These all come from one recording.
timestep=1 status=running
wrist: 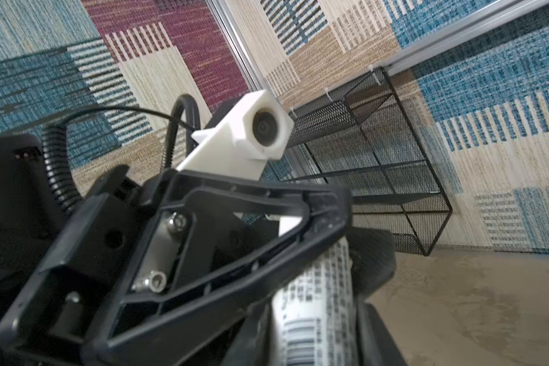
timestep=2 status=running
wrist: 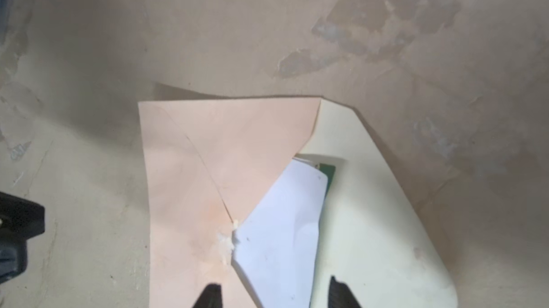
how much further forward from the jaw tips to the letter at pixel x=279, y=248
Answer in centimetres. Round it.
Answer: 6
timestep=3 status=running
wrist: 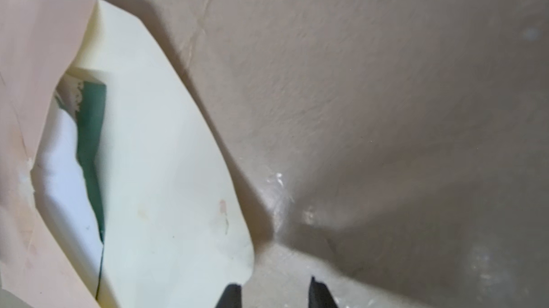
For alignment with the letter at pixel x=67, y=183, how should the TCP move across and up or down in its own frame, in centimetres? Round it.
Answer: left: 10, then up: 0
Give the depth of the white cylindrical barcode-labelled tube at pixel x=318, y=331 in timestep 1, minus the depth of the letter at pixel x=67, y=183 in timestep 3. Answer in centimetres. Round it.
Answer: -6
